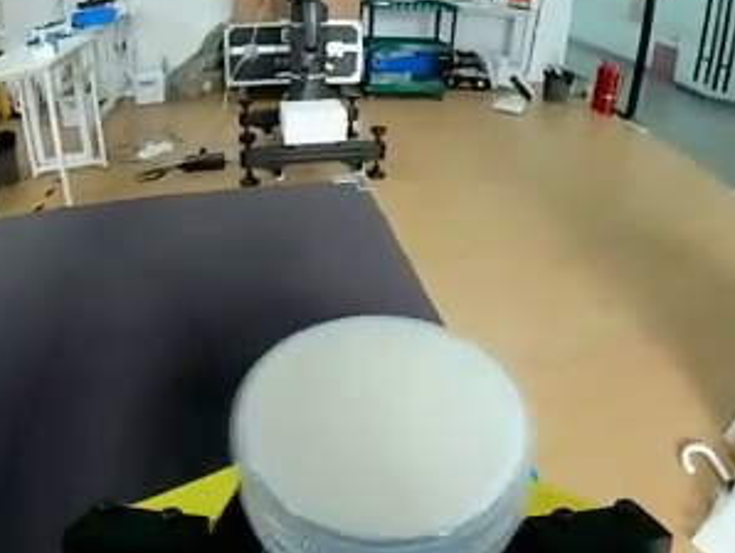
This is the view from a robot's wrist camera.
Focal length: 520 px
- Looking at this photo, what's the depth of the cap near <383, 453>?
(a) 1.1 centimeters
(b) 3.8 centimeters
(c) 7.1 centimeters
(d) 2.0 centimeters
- (c) 7.1 centimeters
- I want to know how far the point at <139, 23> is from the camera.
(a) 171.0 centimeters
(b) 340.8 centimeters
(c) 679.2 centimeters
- (b) 340.8 centimeters
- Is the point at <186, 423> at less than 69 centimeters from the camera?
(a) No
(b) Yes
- (b) Yes
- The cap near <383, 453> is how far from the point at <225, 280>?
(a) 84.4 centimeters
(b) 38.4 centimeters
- (b) 38.4 centimeters
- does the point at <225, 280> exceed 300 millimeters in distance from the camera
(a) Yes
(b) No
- (a) Yes
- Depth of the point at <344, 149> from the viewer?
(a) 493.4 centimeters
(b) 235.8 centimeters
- (b) 235.8 centimeters
